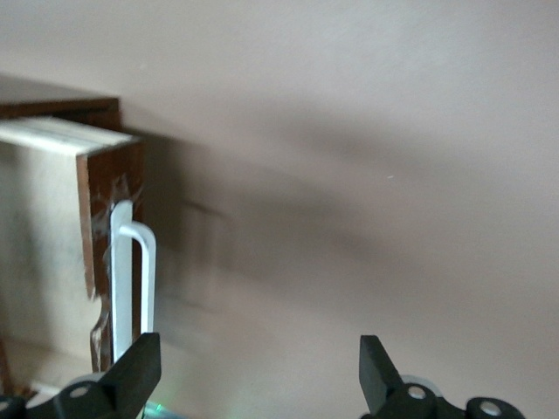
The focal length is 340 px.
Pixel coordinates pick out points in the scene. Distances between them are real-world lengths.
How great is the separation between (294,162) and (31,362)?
0.429 meters

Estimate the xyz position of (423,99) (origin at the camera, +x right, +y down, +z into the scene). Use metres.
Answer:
(0.152, -0.124, 0.363)

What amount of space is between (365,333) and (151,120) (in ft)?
1.382

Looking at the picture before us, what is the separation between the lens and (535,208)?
0.378 metres

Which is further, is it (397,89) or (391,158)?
(391,158)

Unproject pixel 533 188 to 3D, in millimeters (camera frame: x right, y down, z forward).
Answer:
(277, -29, 371)

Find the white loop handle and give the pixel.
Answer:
[132,279]

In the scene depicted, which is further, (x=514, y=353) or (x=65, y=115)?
(x=514, y=353)

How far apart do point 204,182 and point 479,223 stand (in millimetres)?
349

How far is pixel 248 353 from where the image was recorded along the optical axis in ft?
1.853

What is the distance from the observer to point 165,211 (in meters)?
0.495

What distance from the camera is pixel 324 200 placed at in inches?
16.99

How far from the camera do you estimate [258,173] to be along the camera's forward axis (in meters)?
0.439

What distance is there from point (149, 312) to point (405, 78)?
371mm

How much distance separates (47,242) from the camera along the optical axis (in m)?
0.379

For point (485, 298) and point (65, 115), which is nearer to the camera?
point (65, 115)

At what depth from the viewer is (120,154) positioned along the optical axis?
0.303 m

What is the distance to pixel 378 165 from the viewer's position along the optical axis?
40.0 cm
